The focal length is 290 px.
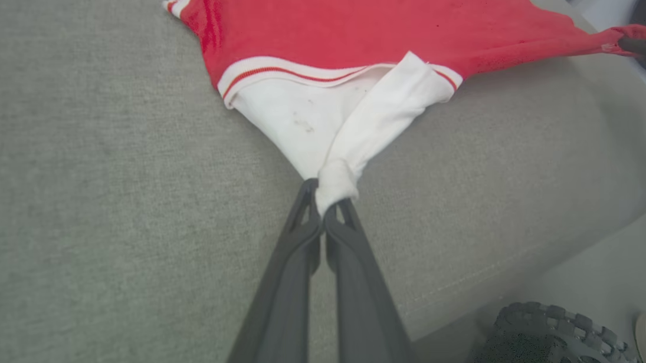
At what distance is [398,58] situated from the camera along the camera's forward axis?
0.726ft

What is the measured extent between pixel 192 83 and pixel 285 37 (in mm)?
74

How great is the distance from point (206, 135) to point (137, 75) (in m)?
0.055

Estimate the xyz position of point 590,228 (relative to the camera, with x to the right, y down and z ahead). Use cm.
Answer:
(23.9, 4.3, 24.4)

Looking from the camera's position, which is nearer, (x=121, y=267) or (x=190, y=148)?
(x=121, y=267)

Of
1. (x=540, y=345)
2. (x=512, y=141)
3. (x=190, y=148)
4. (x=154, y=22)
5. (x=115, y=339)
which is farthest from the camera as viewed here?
(x=540, y=345)

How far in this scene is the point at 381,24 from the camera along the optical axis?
0.793ft

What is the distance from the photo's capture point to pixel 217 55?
0.183 meters

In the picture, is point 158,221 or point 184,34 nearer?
point 158,221

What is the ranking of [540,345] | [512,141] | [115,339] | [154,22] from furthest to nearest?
[540,345] > [512,141] > [154,22] > [115,339]

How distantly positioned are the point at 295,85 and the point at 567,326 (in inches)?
21.48

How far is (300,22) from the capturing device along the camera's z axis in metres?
0.216

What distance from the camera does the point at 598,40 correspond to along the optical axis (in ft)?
0.935

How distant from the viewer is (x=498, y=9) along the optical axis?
0.322 meters

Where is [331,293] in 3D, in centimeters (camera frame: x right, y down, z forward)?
(0.4, 5.8, 15.4)

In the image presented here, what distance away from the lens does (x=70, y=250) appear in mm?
132

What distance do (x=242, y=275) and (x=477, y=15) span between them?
34.9 centimetres

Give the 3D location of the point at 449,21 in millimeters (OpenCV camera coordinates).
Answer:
(127, -162, 277)

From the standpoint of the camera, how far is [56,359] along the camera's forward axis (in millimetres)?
118

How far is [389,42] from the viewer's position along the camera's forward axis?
231mm

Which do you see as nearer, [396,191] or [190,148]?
[190,148]

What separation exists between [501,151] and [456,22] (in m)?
0.146

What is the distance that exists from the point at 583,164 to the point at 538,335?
0.312 metres
